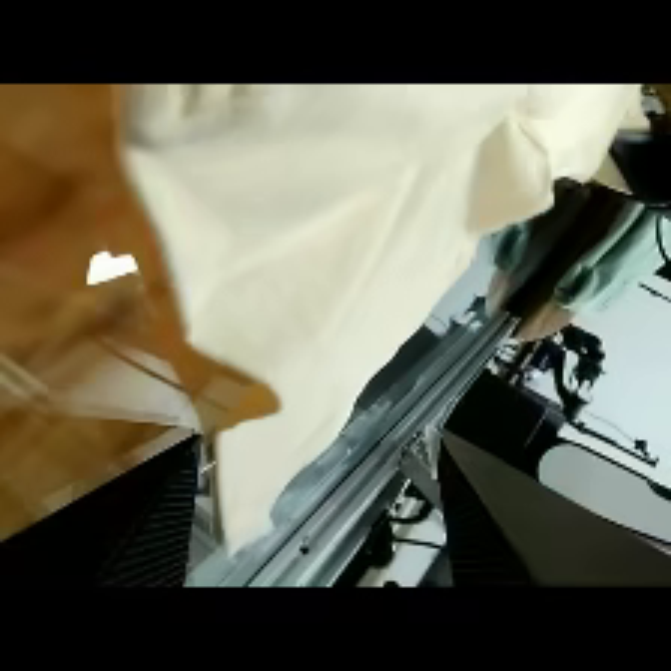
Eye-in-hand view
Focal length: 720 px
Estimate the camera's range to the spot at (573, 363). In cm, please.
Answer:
270.8 cm or so.
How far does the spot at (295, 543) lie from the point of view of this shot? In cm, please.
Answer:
Somewhere near 42.8 cm.
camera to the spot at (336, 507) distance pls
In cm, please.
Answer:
46.4 cm from the camera.
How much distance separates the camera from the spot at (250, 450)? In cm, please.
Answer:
Depth: 30.6 cm.
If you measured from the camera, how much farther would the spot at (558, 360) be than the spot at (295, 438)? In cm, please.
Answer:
Just about 234.7 cm.
